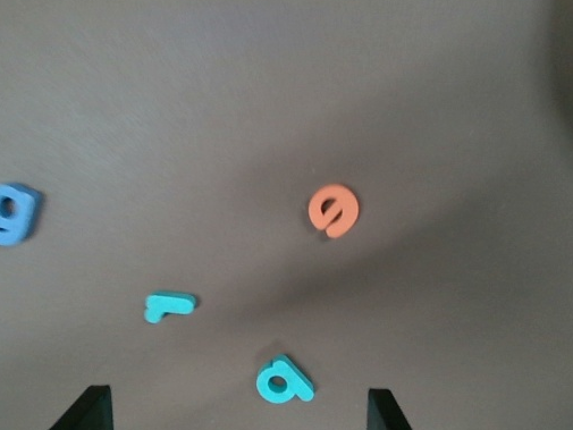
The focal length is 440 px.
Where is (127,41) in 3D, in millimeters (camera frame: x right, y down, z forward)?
(-79, -86, 219)

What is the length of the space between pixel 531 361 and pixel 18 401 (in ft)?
1.010

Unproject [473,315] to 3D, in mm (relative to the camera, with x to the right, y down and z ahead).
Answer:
(107, 58, 250)

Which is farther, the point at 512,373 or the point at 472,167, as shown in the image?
the point at 512,373

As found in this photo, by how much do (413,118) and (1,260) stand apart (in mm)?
236

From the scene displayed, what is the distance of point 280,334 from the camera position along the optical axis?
25.0cm

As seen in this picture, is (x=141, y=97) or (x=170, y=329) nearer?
(x=141, y=97)

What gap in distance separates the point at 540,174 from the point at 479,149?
36 mm

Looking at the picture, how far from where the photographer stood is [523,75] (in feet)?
0.739

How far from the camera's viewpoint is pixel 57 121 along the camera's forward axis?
22.5cm

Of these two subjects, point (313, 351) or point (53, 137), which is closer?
point (53, 137)

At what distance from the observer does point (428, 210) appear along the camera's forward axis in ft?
0.782

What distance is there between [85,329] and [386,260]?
176 mm

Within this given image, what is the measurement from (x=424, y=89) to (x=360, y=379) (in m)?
0.166

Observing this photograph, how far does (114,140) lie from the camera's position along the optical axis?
0.227 m

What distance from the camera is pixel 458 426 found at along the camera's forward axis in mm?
264

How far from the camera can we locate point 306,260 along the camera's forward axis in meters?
0.242

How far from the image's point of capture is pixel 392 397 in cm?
13.7

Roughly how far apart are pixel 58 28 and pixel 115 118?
5.0 cm

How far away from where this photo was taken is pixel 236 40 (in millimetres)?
220

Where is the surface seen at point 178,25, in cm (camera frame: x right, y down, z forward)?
(-5.3, -9.3, 21.8)
